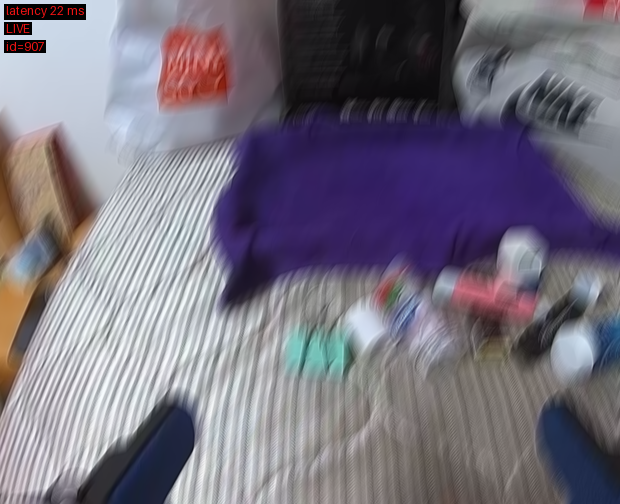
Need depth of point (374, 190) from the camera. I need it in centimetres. 41.6 cm
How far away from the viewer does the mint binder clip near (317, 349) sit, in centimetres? 27.5 cm
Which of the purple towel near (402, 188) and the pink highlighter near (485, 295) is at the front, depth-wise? the pink highlighter
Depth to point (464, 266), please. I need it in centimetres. 32.2 cm
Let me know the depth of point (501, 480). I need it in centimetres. 19.7 cm
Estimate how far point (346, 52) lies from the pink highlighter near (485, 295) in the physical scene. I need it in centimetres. 36.7 cm
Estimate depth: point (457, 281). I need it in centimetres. 28.4 cm
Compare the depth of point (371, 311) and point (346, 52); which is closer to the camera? point (371, 311)
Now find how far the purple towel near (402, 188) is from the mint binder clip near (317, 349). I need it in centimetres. 21.2 cm
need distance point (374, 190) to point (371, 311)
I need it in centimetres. 17.7 cm
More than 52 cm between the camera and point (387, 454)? no
